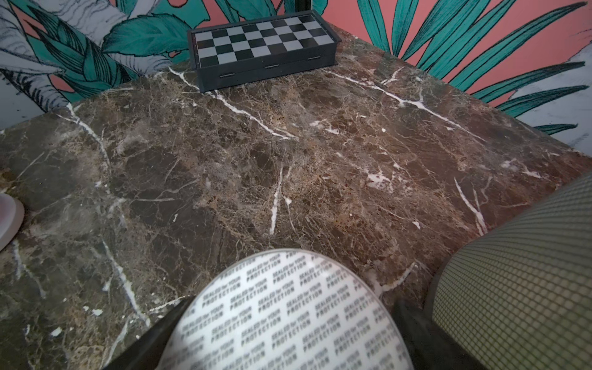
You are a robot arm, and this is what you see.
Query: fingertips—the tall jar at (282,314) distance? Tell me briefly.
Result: It's 2.2 centimetres.
